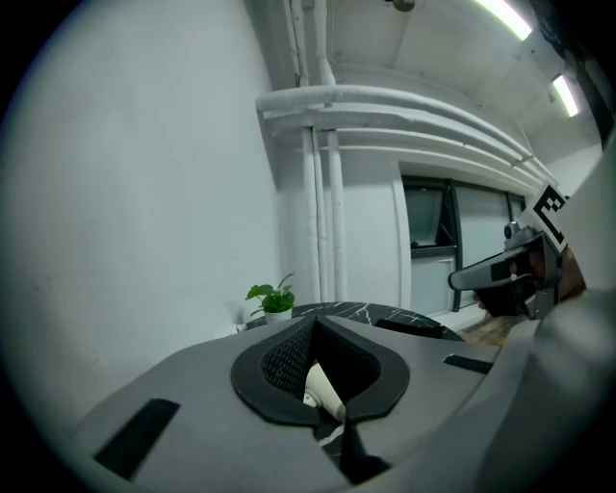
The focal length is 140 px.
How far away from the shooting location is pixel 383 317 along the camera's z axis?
53.9 cm

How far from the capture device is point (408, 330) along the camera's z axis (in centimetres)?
40.8

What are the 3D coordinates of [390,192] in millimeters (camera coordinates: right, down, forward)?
(684, -467, 1123)

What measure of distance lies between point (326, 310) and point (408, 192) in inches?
62.31

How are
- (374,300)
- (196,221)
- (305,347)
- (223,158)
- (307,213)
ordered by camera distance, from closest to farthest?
1. (305,347)
2. (196,221)
3. (223,158)
4. (307,213)
5. (374,300)

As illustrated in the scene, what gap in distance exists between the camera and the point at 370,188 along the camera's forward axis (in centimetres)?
113.4

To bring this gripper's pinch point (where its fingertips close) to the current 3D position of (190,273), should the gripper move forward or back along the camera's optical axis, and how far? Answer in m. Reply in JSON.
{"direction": "forward", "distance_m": 0.219}

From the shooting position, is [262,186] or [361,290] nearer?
[262,186]

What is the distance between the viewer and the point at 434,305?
1382 mm

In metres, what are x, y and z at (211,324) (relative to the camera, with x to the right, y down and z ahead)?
(-0.318, 0.249, 0.380)

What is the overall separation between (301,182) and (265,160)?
35.2 centimetres

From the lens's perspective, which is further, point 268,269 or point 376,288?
point 376,288

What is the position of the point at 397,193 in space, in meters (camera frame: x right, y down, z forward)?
(0.757, -0.463, 1.117)

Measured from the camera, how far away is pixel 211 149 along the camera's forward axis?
393 mm

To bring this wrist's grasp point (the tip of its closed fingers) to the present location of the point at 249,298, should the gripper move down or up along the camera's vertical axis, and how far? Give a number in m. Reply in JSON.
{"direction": "down", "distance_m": 0.122}

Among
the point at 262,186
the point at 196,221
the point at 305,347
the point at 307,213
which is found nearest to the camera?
the point at 305,347

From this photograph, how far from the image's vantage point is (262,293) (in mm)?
467

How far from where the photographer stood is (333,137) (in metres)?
0.971

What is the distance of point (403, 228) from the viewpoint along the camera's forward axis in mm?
1113

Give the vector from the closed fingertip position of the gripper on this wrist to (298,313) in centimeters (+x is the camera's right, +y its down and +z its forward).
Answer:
(-6.5, 26.7, 54.4)

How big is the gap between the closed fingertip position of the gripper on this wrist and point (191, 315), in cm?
41.1

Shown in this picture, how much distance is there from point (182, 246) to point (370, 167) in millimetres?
1375

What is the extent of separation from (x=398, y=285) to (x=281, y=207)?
46.95 inches

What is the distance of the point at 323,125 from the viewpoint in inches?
35.43

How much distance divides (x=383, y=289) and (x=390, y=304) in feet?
0.536

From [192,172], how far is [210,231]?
0.631 feet

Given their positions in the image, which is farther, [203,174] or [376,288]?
[376,288]
